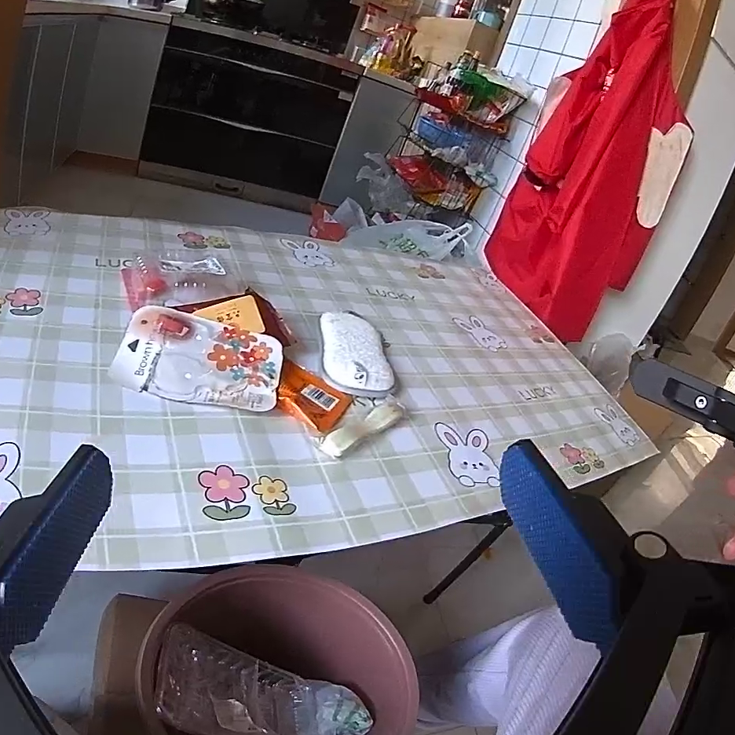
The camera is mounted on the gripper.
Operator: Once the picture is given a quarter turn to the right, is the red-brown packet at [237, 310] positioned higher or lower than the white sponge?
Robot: Higher
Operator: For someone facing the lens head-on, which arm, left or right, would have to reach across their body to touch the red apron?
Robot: Right
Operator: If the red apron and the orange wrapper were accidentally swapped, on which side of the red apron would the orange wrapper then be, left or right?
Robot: Right
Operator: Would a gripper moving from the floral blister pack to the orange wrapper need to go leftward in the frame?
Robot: No
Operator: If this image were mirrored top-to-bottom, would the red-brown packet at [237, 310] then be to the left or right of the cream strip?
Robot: Left
